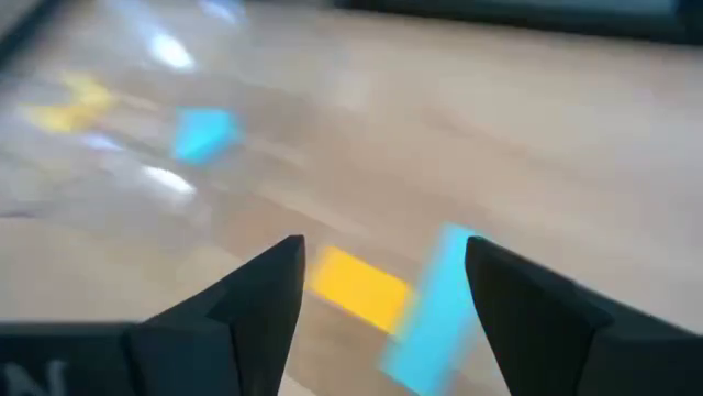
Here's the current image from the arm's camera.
If each object's y is its pixel distance from the top edge of the image, which is nearer zero, the small yellow block located at (x=357, y=288) or the mint block located at (x=207, y=134)?
Answer:
the mint block
Cutting the photo along a vertical line between the small yellow block located at (x=357, y=288) and the mint block located at (x=207, y=134), which half, left or right, would the mint block located at (x=207, y=134) end up in?
Answer:
left
Asked to hand over the left-hand one of the two as seen in the picture, which would you give, the mint block located at (x=207, y=134) or the small yellow block located at (x=357, y=288)?
Answer:
the mint block
Suppose a radar at the camera lens pinged once. Would the echo off the mint block located at (x=207, y=134) arrive after the echo off the small yellow block located at (x=357, y=288)?
Answer:
yes
